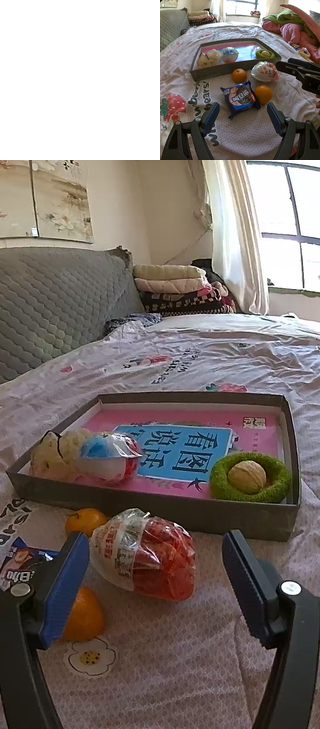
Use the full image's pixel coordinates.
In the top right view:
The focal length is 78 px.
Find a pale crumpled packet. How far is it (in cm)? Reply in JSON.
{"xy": [208, 59], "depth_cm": 20.7}
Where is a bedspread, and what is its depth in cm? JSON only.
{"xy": [248, 132], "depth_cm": 12.0}
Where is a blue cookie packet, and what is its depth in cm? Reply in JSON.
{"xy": [241, 98], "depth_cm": 14.7}
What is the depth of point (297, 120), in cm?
12.9
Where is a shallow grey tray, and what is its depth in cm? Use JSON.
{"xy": [220, 73], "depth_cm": 21.1}
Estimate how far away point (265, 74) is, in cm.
16.9
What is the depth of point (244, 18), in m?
2.121
